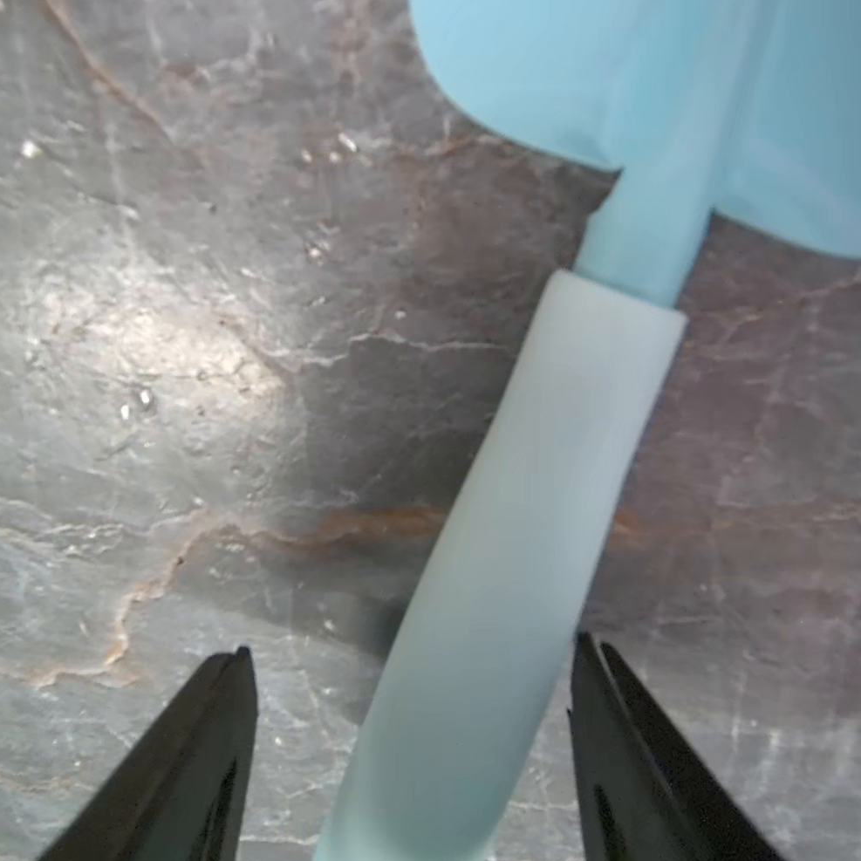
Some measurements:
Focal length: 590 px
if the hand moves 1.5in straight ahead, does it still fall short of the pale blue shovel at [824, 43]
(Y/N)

N

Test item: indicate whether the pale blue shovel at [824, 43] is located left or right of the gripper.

Relative to the end effector, the pale blue shovel at [824, 43] falls on the right.

